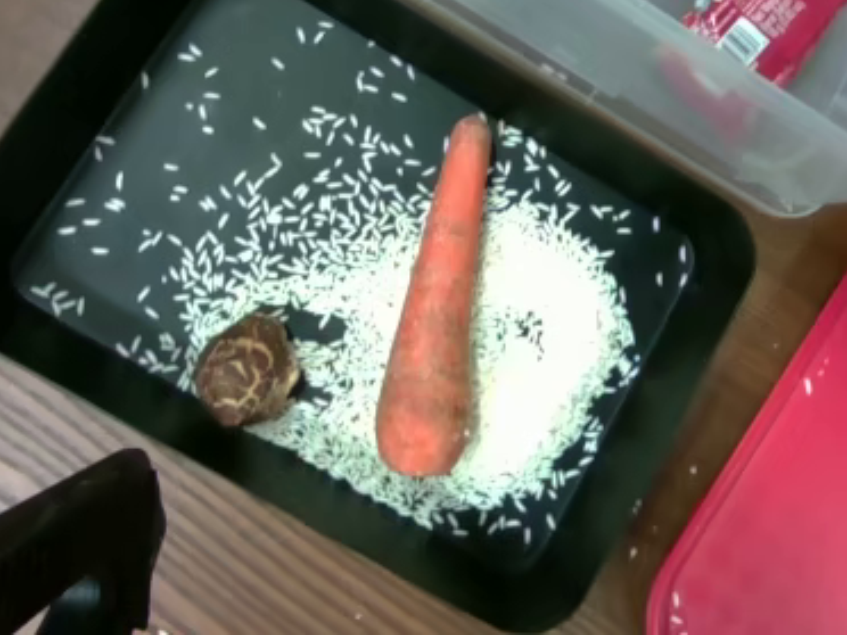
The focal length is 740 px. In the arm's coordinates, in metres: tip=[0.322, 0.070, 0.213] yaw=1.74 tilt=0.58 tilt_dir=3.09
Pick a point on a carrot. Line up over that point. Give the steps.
Carrot: at (424, 408)
Going straight down, the gripper lands at: (449, 370)
Gap right in the picture: about -0.009 m
Gap up in the picture: about -0.014 m
Picture right, in the arm's axes = (cos(yaw), sin(yaw)) = (cos(1.74), sin(1.74)) = (-0.168, 0.986)
Picture up, in the arm's axes = (-sin(yaw), cos(yaw)) = (-0.986, -0.168)
Move = gap right * picture right + gap up * picture up = -0.009 * (-0.168, 0.986) + (-0.014) * (-0.986, -0.168) = (0.015, -0.007) m
Goal = tip + move = (0.322, 0.070) + (0.015, -0.007) = (0.337, 0.063) m
Length of the move = sqrt(0.015^2 + (-0.007)^2) = 0.017 m
Lined up already (within 0.02 m)? 0.017 < 0.02, so yes
